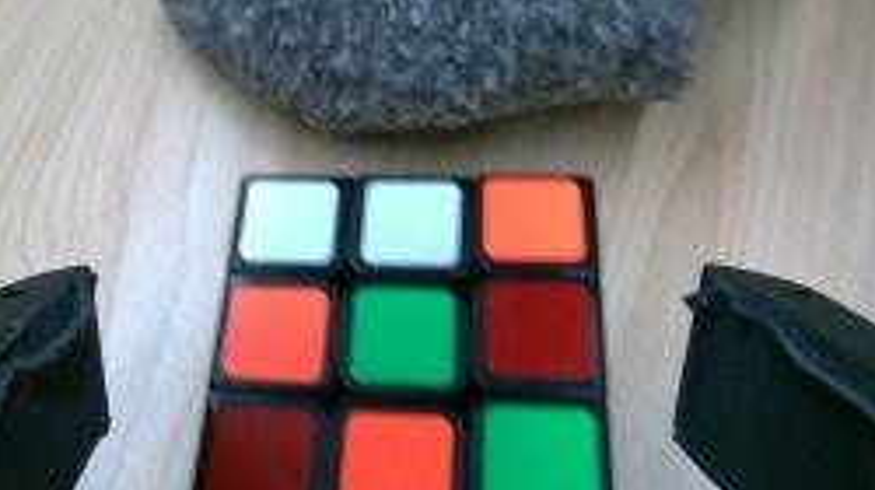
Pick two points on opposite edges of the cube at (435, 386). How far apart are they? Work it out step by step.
True span ~ 5.4 cm
Endpoints: (211, 386), (603, 386)
Apparent span = 603 - 211 = 392 px
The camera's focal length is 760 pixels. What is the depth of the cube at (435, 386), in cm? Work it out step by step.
Depth = focal length * true span / apparent span = 760 * 5.4 / 392 = 10.5 cm
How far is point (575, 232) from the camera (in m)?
0.112
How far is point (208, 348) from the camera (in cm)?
17.6
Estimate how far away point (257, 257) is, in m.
0.115
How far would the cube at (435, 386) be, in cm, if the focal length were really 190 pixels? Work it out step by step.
Depth = focal length * true span / apparent span = 190 * 5.4 / 392 = 2.6 cm
